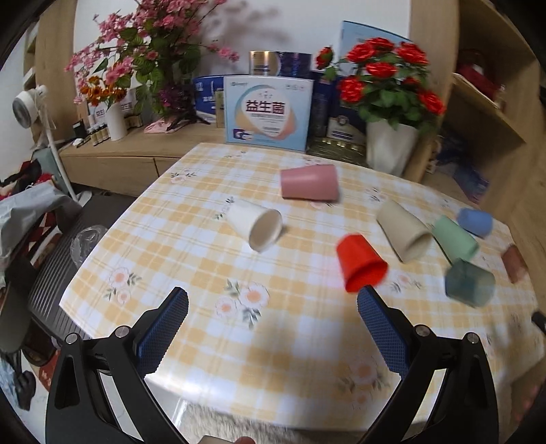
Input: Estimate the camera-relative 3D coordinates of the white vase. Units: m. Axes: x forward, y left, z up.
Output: [0.500, -0.338, 0.211]
